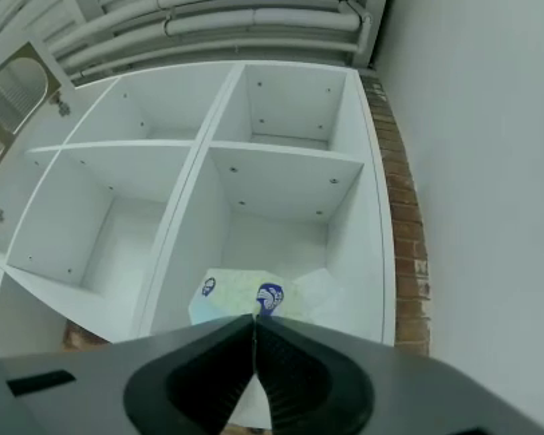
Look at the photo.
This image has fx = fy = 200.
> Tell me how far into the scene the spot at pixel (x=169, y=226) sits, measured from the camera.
0.258 m.
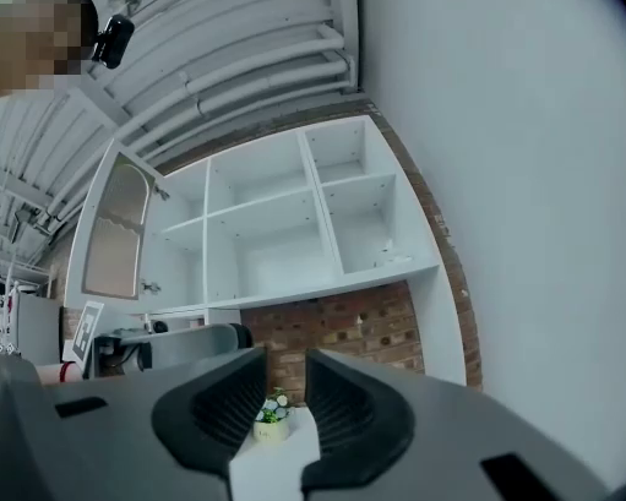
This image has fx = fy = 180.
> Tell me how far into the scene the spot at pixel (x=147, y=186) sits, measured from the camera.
0.600 m.
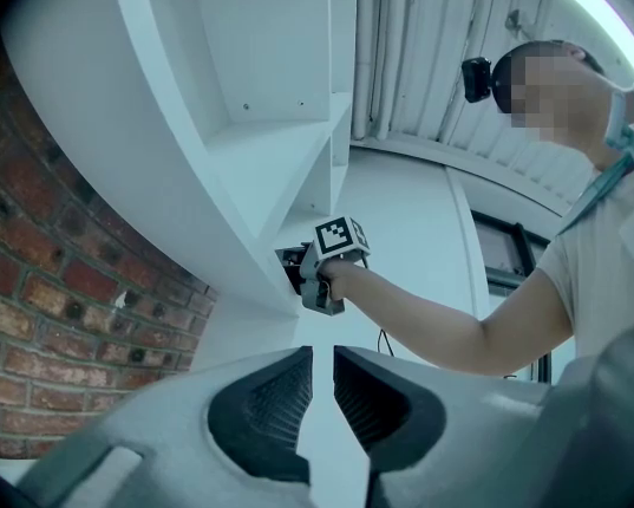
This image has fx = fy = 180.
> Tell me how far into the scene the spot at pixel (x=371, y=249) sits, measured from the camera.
0.881 m.
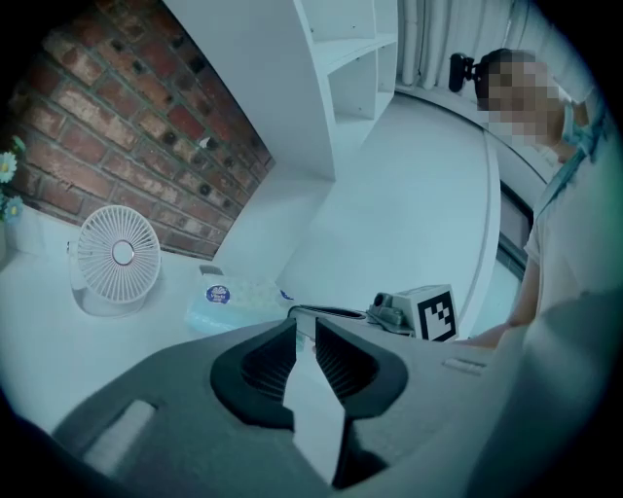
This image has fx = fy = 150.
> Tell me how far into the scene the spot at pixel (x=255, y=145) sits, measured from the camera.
0.445 m.
